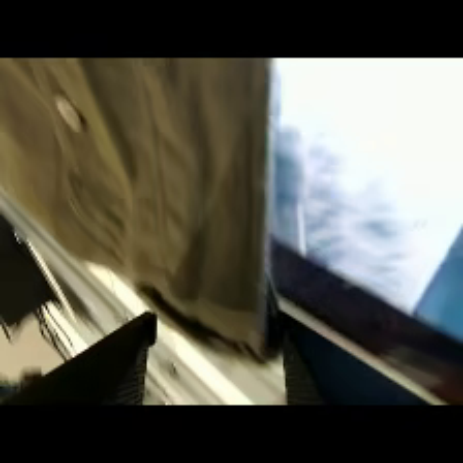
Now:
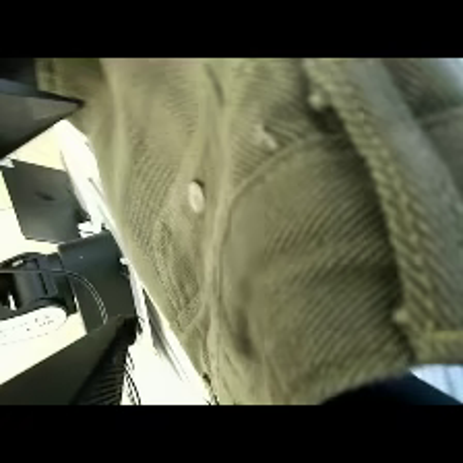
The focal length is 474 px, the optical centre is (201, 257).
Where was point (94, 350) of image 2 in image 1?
on the gripper
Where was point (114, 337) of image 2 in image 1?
on the gripper
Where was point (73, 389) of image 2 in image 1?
on the gripper
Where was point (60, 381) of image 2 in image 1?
on the gripper
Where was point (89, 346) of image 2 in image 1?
on the gripper
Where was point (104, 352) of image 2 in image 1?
on the gripper
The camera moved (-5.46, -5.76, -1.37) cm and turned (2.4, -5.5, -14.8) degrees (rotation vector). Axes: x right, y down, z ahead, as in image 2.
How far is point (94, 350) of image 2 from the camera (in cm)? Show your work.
In image 1: it moves with the camera, so can't triangulate
Depth by eye ≈ 13.3 cm
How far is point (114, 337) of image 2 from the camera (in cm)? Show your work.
In image 1: it moves with the camera, so can't triangulate
Depth by eye ≈ 14.4 cm
